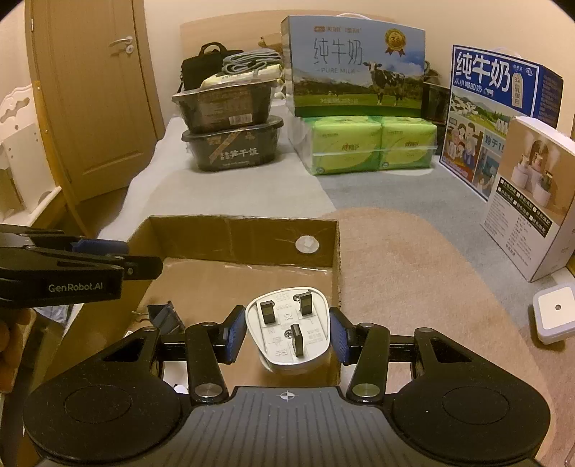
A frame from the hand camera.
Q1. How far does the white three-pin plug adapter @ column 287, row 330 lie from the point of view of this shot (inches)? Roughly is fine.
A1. 5

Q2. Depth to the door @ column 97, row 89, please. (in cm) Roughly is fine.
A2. 115

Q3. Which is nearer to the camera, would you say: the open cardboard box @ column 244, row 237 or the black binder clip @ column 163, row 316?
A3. black binder clip

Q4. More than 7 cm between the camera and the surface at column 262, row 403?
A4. no

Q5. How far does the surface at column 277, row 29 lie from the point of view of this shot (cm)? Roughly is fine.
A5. 111

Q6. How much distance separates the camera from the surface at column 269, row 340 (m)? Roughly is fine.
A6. 0.13

